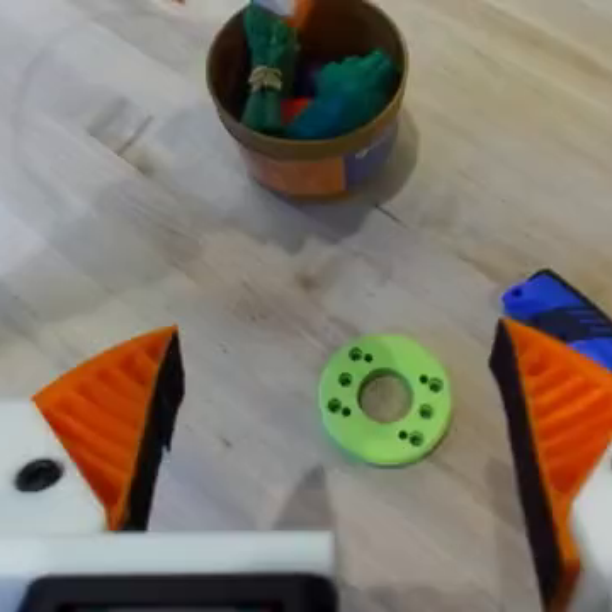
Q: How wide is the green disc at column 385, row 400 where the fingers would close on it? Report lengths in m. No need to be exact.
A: about 0.09 metres
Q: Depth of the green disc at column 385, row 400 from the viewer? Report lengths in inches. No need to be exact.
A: about 17 inches
